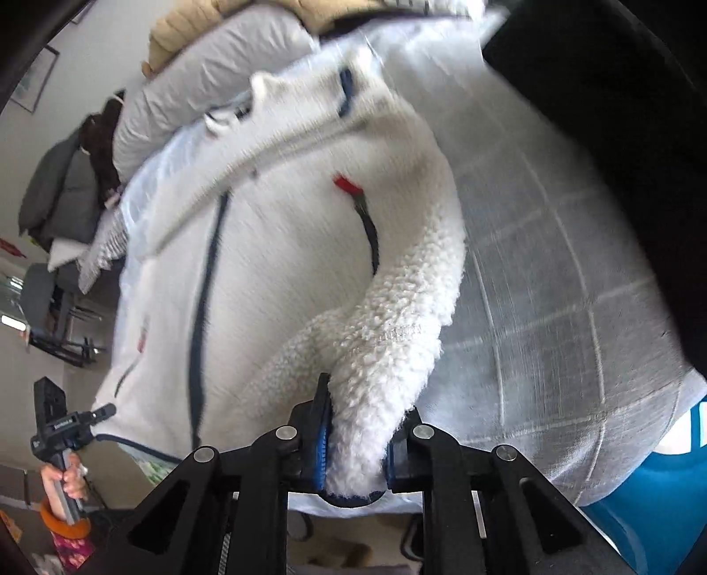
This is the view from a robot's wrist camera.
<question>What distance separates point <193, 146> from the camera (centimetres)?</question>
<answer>Somewhere near 45.3 cm.</answer>
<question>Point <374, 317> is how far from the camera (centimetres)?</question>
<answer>Looks like 11.1 cm.</answer>
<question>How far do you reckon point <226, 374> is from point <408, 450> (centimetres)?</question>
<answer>The distance is about 19.1 cm.</answer>
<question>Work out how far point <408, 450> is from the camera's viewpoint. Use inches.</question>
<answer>Maybe 2.9 in.</answer>
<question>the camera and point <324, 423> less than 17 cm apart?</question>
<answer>Yes</answer>
